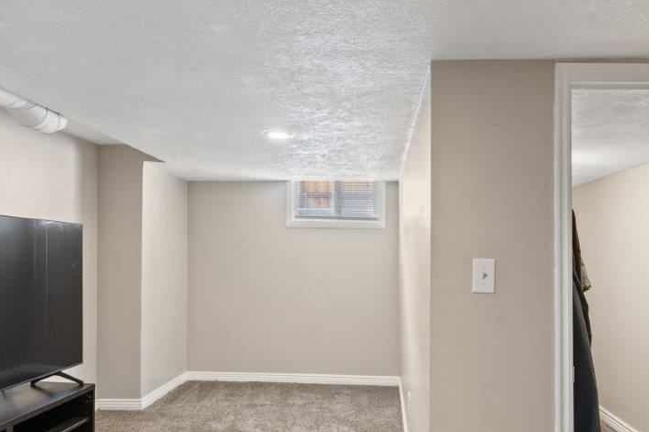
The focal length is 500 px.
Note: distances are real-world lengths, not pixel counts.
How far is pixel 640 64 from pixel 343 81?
1.17 metres

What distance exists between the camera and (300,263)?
5.21m

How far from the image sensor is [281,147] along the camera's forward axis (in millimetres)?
3544

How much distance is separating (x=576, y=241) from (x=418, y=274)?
78 centimetres

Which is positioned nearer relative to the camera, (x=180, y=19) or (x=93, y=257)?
(x=180, y=19)

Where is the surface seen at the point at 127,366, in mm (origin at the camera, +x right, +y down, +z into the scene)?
(-1652, 1284, 4259)

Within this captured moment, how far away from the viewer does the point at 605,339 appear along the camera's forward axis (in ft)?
12.3

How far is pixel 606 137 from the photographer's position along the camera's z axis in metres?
2.65

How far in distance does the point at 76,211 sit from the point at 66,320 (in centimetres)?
128

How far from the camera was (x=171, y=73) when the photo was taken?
218cm

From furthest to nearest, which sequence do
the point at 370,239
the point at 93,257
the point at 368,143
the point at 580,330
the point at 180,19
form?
the point at 370,239 > the point at 93,257 > the point at 368,143 > the point at 580,330 > the point at 180,19

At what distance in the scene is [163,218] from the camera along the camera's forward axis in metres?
4.78

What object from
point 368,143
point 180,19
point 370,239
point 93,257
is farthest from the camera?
point 370,239

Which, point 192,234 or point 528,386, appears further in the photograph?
point 192,234

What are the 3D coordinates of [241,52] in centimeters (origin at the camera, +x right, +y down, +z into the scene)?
(-30, -60, 193)

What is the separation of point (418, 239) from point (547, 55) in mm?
1047

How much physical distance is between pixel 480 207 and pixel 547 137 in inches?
14.6

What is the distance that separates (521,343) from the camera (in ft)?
6.07

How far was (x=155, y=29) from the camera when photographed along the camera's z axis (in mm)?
1766

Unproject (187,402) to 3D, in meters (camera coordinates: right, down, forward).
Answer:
(-1.22, 1.68, 4.45)

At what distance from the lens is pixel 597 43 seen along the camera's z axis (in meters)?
1.76

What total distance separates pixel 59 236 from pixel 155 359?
186cm

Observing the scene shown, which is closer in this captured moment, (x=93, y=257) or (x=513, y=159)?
(x=513, y=159)
